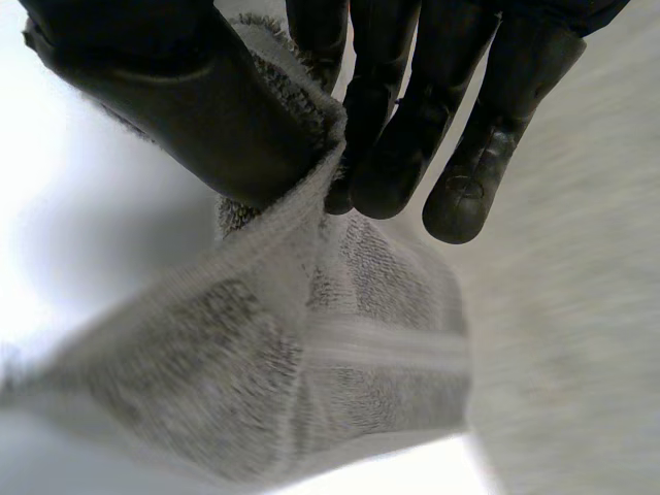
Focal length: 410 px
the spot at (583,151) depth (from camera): 0.498 meters
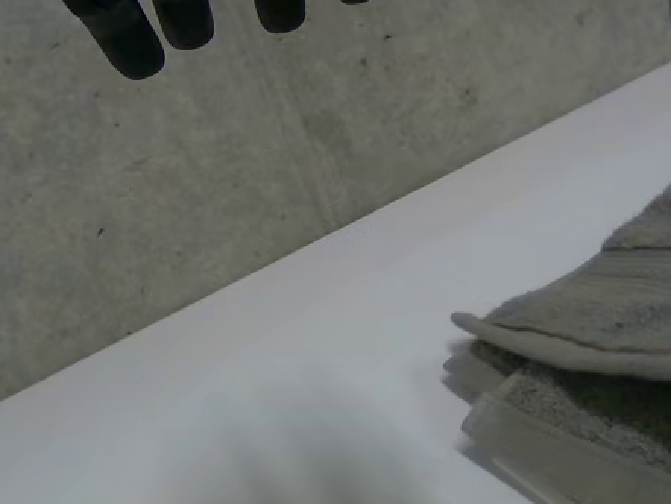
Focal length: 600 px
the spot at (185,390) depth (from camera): 0.426 meters
